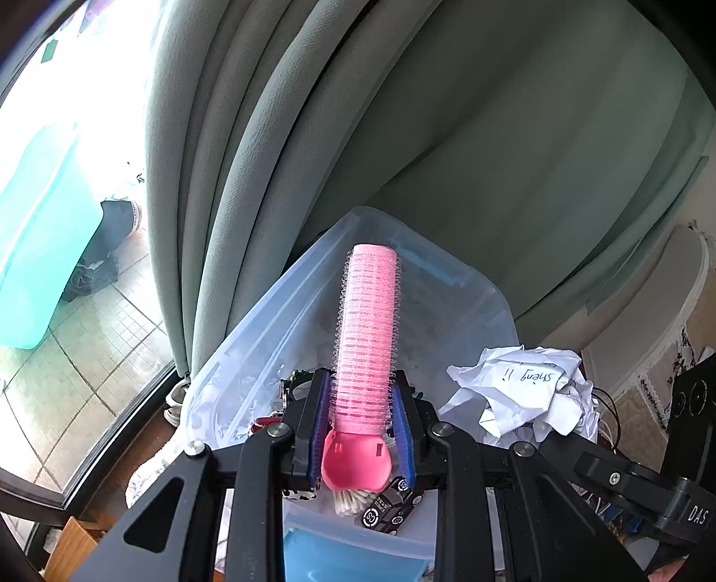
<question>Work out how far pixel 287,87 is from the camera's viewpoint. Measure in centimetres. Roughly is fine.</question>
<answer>13 centimetres</answer>
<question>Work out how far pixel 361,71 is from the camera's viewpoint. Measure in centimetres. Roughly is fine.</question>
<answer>15 centimetres</answer>
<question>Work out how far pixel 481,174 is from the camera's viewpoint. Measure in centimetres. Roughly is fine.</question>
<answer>38 centimetres</answer>
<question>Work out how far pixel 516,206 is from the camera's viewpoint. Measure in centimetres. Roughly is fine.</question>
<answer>40 centimetres</answer>
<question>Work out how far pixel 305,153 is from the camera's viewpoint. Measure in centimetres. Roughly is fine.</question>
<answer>19 centimetres</answer>
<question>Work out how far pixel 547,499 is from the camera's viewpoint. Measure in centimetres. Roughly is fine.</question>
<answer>5 centimetres</answer>
